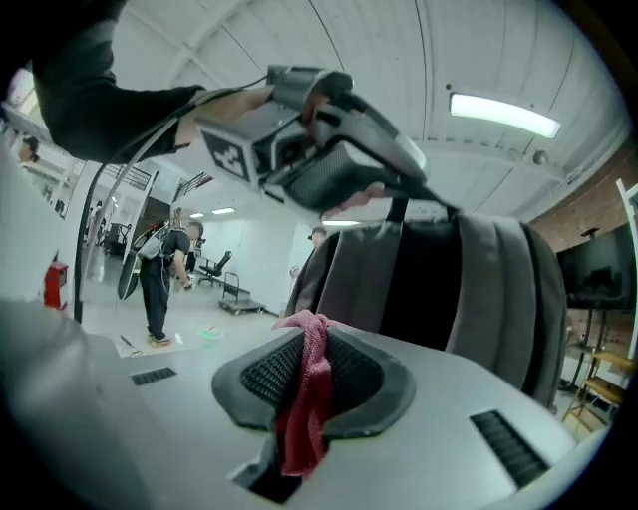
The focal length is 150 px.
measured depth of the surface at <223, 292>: 9.8 ft
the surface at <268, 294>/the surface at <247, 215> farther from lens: the surface at <247, 215>
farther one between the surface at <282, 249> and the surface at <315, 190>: the surface at <282, 249>
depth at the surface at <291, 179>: 0.4 ft
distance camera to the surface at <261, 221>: 13.6 ft
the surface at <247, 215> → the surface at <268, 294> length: 8.5 ft
